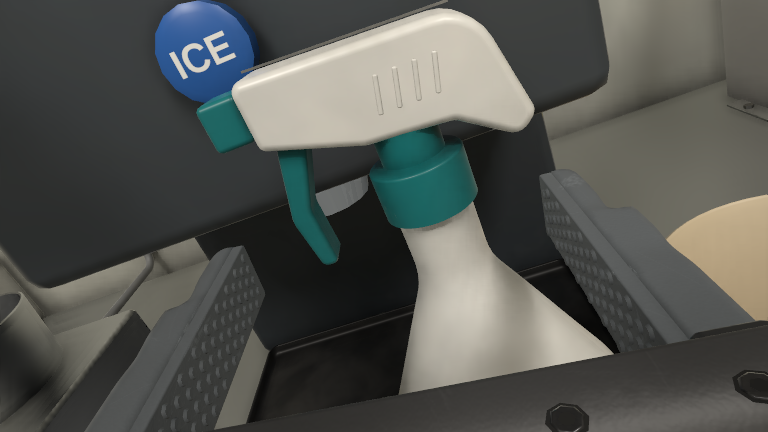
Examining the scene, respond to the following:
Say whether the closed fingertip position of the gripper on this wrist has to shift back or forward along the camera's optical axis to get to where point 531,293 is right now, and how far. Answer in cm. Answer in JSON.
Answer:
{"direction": "forward", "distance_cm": 2.9}

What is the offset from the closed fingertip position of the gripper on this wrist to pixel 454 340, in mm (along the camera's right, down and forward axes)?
(22, 38, 20)

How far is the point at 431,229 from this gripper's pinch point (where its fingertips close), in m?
0.014

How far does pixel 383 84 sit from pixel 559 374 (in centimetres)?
10.0

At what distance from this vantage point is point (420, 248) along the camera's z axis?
0.543 feet

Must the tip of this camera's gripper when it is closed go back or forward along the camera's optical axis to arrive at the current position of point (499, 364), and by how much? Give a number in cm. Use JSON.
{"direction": "forward", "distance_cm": 2.3}

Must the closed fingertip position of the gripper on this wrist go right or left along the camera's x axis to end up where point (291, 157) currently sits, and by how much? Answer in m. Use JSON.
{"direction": "left", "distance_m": 0.033}

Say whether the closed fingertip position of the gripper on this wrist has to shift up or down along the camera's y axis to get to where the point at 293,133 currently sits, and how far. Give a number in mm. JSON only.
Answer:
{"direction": "up", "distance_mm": 32}

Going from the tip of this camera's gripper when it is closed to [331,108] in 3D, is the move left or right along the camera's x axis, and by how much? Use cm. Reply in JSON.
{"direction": "left", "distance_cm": 1.9}

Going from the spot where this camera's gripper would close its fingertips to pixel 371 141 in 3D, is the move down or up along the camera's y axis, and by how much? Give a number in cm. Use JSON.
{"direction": "up", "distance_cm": 3.0}

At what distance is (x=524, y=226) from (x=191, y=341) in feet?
1.153

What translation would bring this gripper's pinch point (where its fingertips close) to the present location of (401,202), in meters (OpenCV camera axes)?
(0.003, -0.011, 0.001)

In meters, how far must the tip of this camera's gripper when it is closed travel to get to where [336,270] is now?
0.297

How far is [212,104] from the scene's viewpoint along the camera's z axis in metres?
0.147

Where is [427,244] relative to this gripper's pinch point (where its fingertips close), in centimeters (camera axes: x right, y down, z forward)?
(1.2, 0.3, 1.0)

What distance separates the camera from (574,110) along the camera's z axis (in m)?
0.677

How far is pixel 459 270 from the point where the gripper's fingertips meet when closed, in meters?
0.029

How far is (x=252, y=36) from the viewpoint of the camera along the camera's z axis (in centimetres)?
19.7

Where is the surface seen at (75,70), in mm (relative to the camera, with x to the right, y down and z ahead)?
(-134, -63, 209)

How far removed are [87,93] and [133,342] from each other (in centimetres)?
38.3
